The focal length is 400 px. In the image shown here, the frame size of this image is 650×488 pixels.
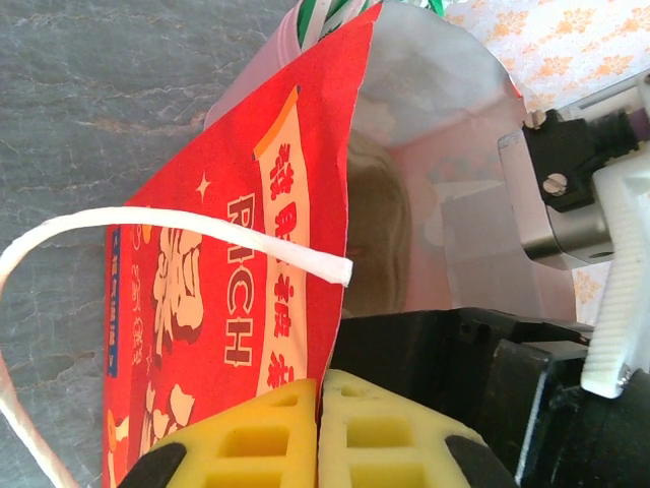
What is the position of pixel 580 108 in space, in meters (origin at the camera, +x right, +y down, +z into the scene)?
(0.066, -0.035, 0.101)

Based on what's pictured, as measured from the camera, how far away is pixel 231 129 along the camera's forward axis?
149 millimetres

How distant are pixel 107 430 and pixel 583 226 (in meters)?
0.297

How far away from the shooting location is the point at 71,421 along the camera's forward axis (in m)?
0.271

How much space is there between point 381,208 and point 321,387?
0.517 ft

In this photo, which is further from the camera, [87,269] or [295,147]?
[87,269]

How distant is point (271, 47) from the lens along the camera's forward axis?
27.7 centimetres

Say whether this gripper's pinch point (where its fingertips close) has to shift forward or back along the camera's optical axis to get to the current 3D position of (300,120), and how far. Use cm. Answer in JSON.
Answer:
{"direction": "forward", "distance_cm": 1.8}

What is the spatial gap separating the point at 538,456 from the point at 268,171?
10.0 cm

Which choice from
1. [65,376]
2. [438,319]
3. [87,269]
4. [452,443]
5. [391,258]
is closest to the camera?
[452,443]

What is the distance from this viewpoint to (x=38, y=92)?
0.980ft

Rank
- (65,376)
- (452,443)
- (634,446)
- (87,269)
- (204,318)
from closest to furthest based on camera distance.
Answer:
1. (452,443)
2. (634,446)
3. (204,318)
4. (65,376)
5. (87,269)

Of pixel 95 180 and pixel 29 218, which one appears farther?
pixel 95 180

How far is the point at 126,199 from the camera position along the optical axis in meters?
0.321

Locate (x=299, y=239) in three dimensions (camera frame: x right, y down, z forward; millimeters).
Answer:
(-6, -1, 106)

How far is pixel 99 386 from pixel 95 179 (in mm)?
156

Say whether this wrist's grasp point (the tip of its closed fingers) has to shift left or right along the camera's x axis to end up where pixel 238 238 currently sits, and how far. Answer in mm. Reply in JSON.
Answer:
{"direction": "left", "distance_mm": 23}

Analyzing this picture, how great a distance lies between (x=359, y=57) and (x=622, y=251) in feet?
0.245

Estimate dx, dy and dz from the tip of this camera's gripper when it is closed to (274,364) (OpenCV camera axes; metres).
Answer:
(-0.014, -0.001, 0.021)

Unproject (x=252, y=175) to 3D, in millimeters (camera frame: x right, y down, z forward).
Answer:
(-23, -23, 133)

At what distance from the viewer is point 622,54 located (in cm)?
65.7

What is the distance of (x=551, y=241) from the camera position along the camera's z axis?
10.8 centimetres

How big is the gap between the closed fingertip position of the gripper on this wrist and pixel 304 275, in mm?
29

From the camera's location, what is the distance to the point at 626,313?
0.280ft

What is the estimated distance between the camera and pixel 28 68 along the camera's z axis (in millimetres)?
298

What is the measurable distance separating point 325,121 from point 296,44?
0.605 feet
